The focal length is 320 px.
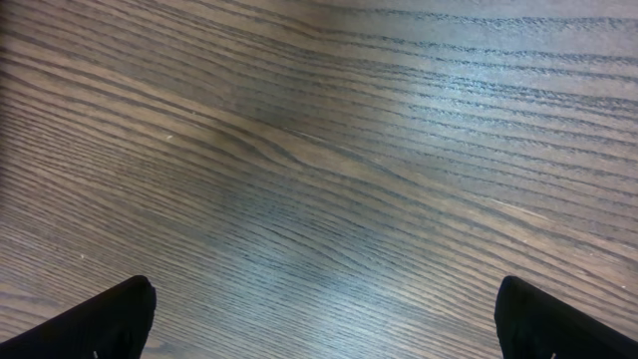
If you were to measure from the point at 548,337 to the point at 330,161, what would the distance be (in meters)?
0.119

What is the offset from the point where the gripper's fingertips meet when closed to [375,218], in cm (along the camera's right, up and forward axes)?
(3.0, 1.3, 7.9)

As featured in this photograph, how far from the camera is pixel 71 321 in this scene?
0.070 m

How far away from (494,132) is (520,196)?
0.036 meters

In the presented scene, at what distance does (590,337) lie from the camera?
61 millimetres

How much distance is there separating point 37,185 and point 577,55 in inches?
11.78

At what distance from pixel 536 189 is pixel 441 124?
0.192 feet

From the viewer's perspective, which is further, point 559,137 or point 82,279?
point 82,279

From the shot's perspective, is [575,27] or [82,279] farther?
[82,279]

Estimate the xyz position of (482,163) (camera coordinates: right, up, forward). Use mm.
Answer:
(80, 9, 160)

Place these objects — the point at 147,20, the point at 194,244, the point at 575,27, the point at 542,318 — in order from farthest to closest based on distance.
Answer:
the point at 194,244 > the point at 147,20 > the point at 575,27 > the point at 542,318

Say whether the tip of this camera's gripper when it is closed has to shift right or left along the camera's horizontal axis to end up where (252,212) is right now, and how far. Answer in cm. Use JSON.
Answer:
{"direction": "left", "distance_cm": 3.7}

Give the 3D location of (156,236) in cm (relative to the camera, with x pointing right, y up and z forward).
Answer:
(-10.0, -3.4, 19.5)

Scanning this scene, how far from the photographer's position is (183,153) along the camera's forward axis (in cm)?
17.8

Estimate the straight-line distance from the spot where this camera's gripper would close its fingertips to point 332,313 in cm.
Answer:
10.9

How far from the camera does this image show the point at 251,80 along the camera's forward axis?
16.3 centimetres

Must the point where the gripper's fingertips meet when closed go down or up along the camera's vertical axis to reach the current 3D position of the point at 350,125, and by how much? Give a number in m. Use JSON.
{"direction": "up", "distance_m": 0.062}

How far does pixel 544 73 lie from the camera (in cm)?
14.6

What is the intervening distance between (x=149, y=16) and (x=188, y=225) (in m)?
0.113

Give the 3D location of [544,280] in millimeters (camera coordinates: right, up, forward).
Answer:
(120, -53, 172)

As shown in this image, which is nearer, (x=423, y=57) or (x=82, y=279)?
(x=423, y=57)

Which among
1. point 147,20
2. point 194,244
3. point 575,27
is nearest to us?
point 575,27

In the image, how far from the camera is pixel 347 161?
0.551 ft

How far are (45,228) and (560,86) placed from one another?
0.301 meters

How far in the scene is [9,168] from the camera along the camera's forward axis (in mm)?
195

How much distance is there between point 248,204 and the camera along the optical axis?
0.597 ft

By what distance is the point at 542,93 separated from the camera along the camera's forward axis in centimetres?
14.8
